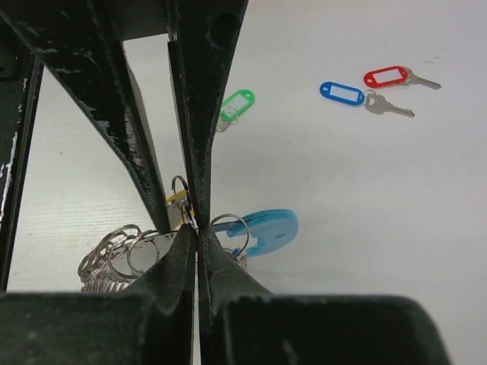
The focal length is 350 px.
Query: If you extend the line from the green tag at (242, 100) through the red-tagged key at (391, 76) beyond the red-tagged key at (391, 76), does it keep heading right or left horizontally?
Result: Right
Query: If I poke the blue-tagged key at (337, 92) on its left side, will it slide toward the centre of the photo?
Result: No
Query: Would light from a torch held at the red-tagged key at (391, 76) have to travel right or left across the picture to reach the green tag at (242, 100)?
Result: Left
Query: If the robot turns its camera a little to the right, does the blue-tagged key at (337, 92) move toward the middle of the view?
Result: Yes
